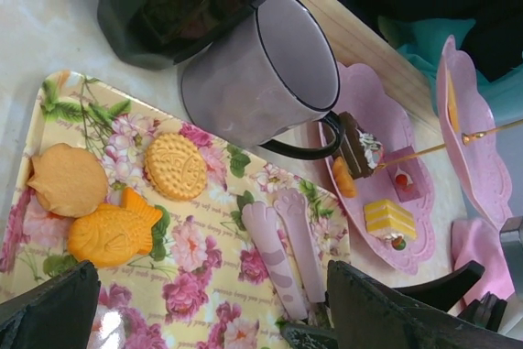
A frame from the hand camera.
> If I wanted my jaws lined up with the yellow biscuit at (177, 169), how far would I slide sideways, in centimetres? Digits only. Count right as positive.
-2.3
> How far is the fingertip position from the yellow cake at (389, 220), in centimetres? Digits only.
32.7
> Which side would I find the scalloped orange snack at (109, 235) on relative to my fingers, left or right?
left
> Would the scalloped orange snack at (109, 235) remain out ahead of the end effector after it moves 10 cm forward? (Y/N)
N
